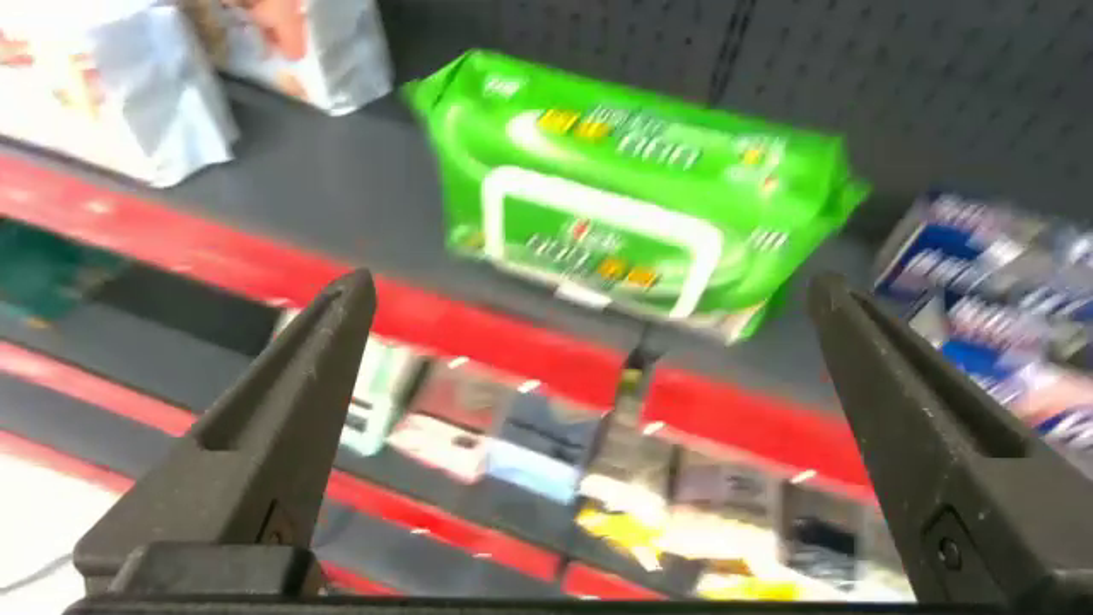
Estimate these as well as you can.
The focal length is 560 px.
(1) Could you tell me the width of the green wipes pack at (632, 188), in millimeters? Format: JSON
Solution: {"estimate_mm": 116}
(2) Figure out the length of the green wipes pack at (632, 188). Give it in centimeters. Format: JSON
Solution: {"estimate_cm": 18.4}
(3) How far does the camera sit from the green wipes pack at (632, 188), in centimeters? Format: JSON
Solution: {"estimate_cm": 25.3}
